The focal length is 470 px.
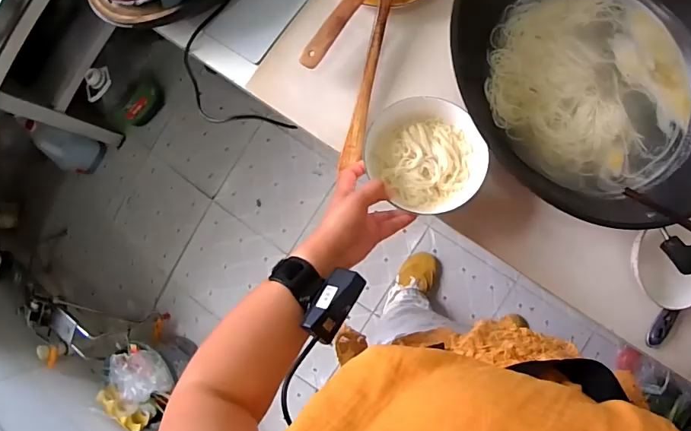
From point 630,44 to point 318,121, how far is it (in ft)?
1.373

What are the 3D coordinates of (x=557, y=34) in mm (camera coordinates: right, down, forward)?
(238, -212, 472)

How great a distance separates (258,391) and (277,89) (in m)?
0.416

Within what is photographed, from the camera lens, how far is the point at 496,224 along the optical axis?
23.01 inches

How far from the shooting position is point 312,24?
24.25 inches

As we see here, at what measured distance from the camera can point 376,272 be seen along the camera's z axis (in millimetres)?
1297

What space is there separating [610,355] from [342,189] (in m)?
1.069

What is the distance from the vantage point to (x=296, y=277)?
17.59 inches

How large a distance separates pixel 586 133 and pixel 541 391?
0.323 metres

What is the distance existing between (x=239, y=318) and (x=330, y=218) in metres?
0.144

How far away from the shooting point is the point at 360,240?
496 mm

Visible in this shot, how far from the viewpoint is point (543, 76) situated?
47.3 centimetres

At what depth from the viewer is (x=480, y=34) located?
1.532 ft

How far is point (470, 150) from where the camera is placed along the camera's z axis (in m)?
0.550

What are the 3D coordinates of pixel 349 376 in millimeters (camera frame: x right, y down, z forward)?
(0, 105, 295)

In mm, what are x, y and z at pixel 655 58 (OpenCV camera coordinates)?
(364, -193, 447)

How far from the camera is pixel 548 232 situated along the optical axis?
56.5 cm
